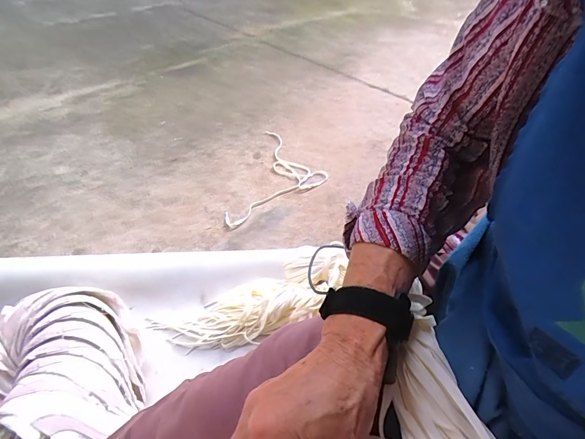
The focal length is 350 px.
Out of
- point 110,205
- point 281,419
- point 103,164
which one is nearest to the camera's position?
point 281,419

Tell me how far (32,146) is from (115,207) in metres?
0.59

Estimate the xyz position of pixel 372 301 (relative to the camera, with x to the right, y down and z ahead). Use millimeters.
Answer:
(57, 58, 251)

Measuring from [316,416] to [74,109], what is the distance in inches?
70.97

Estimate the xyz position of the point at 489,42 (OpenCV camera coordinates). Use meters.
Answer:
(0.133, -0.120, 0.240)

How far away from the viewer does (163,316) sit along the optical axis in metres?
0.73

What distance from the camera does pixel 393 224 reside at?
0.864 ft

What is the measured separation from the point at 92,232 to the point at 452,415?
960 millimetres

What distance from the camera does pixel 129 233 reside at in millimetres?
941

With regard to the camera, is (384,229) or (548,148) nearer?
(548,148)

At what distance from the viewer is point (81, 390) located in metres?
0.47

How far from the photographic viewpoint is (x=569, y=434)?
0.753 feet

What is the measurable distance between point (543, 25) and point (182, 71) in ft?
6.39

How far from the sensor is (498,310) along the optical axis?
29.3 cm

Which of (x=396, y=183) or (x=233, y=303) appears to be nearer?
(x=396, y=183)

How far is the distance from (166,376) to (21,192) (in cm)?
84.4

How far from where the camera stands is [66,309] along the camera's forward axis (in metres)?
0.58

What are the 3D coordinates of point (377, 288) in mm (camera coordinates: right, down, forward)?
(59, 47, 243)

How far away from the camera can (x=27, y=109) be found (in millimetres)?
1613

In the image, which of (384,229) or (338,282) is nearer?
(384,229)

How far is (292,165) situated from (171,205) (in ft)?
1.27

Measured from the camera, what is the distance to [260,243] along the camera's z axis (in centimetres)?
89.4

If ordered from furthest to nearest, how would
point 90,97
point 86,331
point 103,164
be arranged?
point 90,97 → point 103,164 → point 86,331
